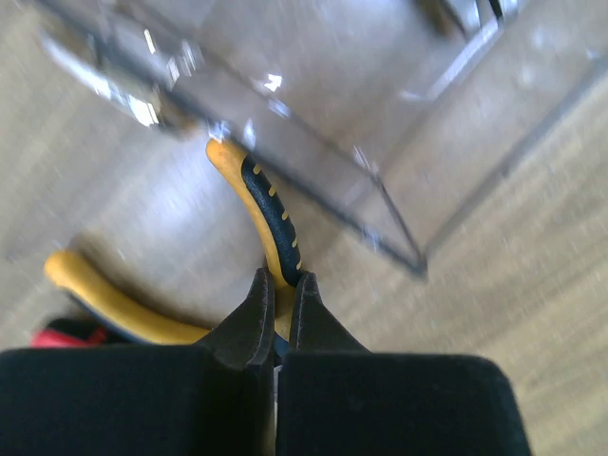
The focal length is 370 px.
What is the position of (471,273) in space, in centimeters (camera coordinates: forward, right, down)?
(15.4, 6.9, 1.7)

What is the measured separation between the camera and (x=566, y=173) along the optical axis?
5.46 inches

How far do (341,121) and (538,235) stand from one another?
0.303 feet

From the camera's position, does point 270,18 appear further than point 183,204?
No

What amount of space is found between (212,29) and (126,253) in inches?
3.52

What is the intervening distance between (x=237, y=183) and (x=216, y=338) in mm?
55

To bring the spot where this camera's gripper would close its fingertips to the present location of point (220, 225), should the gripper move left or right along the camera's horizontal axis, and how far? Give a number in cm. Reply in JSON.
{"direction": "left", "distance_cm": 2.7}

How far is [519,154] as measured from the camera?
0.446 feet

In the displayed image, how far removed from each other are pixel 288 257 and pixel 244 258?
0.028m

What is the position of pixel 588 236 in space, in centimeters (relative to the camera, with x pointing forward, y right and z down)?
(14.9, 11.4, 0.1)

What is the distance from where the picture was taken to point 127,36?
11.9cm

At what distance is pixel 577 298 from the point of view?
6.31 inches

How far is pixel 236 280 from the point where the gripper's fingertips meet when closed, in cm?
2.3

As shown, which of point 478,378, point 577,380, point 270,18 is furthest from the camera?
point 577,380

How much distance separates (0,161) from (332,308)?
0.138 metres

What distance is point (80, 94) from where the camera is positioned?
0.125 m

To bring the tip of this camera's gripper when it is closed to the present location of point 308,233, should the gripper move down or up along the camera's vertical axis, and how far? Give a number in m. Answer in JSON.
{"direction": "up", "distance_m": 0.018}

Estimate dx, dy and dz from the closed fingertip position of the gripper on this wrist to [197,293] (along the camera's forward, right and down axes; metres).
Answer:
(0.007, -0.039, 0.007)

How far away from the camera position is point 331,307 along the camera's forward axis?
6.29 inches

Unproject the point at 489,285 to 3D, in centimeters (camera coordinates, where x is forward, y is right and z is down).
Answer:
(15.7, 7.8, 2.2)

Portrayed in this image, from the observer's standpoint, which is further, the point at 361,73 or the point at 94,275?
the point at 94,275

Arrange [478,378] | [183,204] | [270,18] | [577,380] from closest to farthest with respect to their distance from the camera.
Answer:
[478,378] → [270,18] → [183,204] → [577,380]

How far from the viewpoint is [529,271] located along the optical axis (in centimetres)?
15.5

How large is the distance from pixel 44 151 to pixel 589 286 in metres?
0.224

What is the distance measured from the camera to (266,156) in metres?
0.135

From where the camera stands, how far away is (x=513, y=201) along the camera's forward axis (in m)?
0.143
